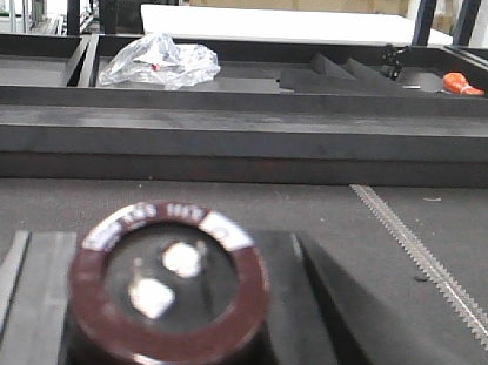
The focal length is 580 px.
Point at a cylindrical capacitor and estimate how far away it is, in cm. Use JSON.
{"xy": [168, 276], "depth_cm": 8.7}
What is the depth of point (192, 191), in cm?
75.2
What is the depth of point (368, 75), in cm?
156.1
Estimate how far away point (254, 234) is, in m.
0.101
